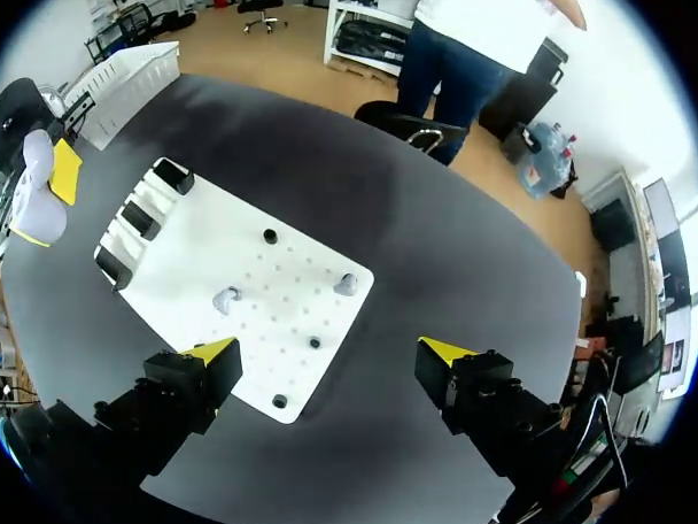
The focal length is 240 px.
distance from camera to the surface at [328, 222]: 24 cm
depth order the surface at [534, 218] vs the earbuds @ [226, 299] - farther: The surface at [534, 218]
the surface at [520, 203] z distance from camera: 131 cm
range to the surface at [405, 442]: 19 cm
